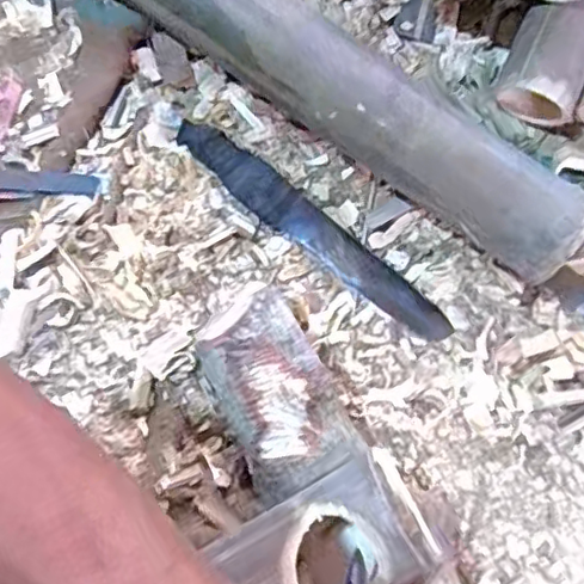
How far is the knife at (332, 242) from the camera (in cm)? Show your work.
Opposite edges: (180, 122), (440, 340)
Physical span across the view ≈ 26.8 cm
Apparent span = √((440 - 180)² + (340 - 122)²) = 339 px
Focal length ≈ 710 px
Depth = focal length · physical span / apparent span = 710 · 26.8 / 339 = 56.1 cm
